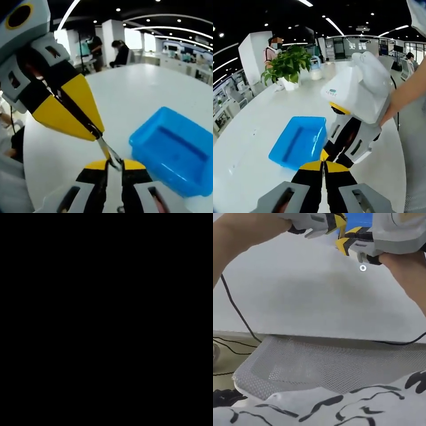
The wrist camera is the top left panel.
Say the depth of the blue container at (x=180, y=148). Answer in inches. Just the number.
5.3
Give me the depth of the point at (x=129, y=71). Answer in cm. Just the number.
64.7
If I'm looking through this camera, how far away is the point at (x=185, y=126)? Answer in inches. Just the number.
5.5
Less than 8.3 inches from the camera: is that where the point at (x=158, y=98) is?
No
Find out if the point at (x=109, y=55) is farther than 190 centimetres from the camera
Yes
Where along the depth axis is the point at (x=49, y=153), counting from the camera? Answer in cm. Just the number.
17.3
